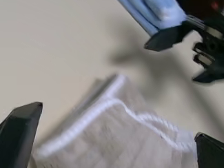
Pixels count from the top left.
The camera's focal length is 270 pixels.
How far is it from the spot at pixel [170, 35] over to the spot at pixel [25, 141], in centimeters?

Somewhere around 32.0 centimeters.

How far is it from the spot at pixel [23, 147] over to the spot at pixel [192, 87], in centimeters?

Somewhere around 51.4 centimeters.

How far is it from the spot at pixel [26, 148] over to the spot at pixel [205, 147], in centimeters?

Somewhere around 7.3 centimeters.

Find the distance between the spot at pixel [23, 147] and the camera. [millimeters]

Roughly 88 millimeters.

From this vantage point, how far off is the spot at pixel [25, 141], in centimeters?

It's about 9.0 centimeters away.

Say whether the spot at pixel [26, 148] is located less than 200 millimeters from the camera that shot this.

Yes

